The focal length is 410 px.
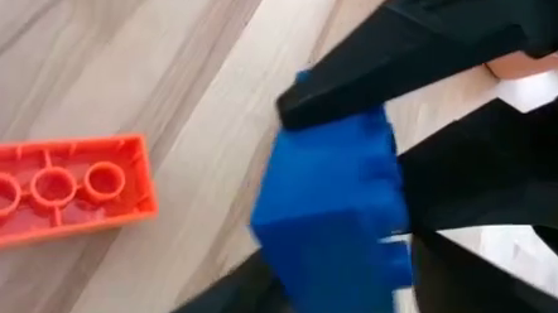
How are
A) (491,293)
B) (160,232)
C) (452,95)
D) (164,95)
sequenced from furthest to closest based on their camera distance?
(452,95) > (164,95) > (160,232) > (491,293)

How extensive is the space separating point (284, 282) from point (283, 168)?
22 millimetres

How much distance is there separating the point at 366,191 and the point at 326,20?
0.23 meters

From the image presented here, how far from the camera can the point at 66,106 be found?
6.83 inches

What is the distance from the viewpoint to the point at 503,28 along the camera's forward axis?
0.08 m

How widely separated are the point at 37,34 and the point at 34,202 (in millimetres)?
76

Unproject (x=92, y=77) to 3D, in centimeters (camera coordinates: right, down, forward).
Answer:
(-7.9, -3.3, 18.3)

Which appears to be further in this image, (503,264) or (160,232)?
(503,264)

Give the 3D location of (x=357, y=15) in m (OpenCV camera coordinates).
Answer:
(0.059, -0.103, 0.302)

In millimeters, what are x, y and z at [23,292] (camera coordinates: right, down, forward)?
(-88, 47, 147)

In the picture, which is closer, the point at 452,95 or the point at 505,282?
the point at 505,282

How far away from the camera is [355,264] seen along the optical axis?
0.239 feet

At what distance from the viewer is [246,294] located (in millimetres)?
68

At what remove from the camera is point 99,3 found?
194 mm

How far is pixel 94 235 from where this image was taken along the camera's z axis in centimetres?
16.4

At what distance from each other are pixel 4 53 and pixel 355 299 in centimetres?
16.4

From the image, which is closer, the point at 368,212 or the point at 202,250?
the point at 368,212

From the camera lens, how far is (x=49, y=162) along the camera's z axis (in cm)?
14.9

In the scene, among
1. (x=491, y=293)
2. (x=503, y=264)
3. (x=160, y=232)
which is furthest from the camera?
(x=503, y=264)

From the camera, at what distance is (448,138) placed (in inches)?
4.88

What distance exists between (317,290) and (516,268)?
32.1cm

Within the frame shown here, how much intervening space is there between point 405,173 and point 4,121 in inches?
5.73

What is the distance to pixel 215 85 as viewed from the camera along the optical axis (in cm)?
21.6
